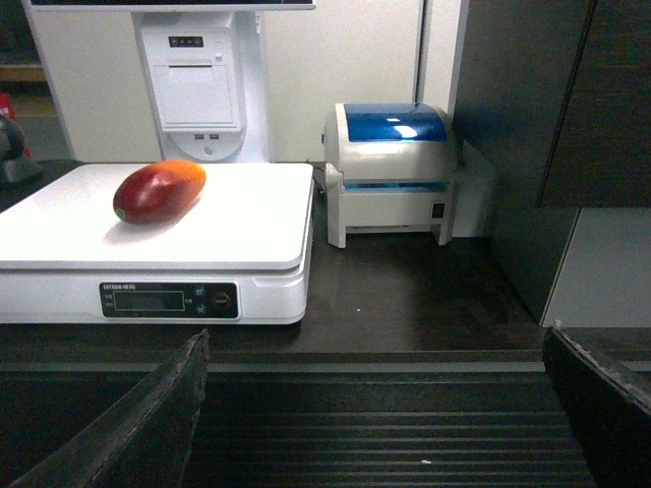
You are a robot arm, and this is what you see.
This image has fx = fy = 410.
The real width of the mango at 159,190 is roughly 6.3 centimeters.
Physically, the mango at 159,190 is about 10.4 centimeters in length.
